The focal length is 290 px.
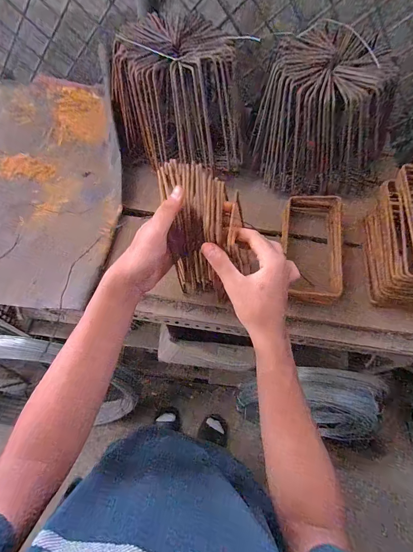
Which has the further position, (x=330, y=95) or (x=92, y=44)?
(x=92, y=44)

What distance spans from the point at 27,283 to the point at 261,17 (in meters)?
0.851

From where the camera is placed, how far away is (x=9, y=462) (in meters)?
0.299

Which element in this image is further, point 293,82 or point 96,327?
point 293,82

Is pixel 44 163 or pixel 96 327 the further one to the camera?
pixel 44 163

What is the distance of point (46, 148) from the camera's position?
0.673 meters

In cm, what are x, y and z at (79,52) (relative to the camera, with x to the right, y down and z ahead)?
(-38.0, -66.6, 87.1)

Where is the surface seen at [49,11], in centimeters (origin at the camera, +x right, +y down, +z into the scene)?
(-42.7, -71.6, 79.3)

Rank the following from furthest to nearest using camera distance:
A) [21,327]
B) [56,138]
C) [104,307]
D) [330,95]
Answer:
[21,327] > [56,138] > [330,95] > [104,307]

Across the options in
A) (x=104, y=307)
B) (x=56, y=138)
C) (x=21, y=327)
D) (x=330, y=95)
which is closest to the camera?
(x=104, y=307)

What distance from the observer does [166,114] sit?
0.545m

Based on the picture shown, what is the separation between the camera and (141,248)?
328 mm

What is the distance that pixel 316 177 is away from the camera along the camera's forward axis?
0.589 meters

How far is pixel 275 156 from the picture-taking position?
60.1cm

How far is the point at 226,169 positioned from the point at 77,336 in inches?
16.95

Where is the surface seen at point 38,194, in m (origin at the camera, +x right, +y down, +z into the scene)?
(-0.347, -0.169, 0.604)

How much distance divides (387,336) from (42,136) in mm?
848

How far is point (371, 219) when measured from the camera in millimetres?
559

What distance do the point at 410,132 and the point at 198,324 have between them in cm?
98.1

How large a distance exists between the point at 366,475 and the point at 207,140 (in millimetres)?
750

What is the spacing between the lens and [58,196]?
60.1 cm

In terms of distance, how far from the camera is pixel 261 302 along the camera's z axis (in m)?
0.335

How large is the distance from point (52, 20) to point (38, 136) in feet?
1.321
